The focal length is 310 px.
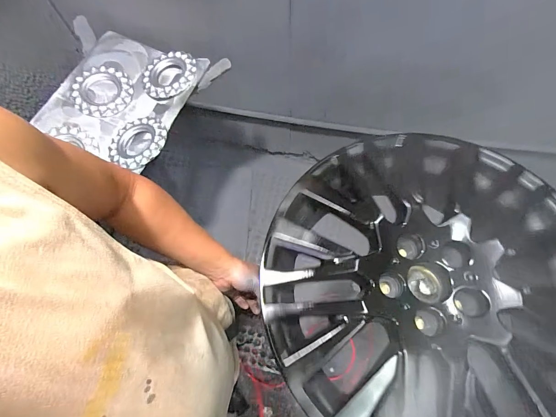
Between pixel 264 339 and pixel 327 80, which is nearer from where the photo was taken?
pixel 327 80

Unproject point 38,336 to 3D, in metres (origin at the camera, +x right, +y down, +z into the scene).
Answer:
(-0.149, 0.079, 0.191)

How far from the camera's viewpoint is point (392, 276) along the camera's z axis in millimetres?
479

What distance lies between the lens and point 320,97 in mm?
1157

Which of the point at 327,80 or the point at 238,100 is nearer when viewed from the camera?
the point at 327,80

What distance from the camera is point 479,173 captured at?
51.7cm

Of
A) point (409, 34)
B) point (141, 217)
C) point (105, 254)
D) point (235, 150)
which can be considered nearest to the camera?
point (105, 254)

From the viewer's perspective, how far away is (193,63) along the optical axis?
2.932ft

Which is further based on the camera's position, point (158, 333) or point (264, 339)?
point (264, 339)

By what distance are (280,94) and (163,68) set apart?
46.7cm

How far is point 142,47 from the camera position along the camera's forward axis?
947mm

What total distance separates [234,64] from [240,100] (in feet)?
0.529

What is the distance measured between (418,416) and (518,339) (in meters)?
0.168

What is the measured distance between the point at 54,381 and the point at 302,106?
1.191 meters

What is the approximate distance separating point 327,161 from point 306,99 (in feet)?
2.520

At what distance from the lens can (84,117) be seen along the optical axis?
0.864 metres

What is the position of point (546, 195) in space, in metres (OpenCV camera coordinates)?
(0.420, -0.020, 0.481)

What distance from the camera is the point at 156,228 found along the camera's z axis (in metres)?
0.477

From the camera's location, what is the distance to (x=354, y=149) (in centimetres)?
52.6

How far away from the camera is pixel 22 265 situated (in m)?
0.192

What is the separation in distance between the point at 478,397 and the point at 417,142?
37.5cm

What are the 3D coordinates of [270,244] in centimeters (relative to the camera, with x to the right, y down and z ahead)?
(-1.1, 5.5, 47.3)

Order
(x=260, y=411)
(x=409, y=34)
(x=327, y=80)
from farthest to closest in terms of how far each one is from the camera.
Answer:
(x=260, y=411)
(x=327, y=80)
(x=409, y=34)
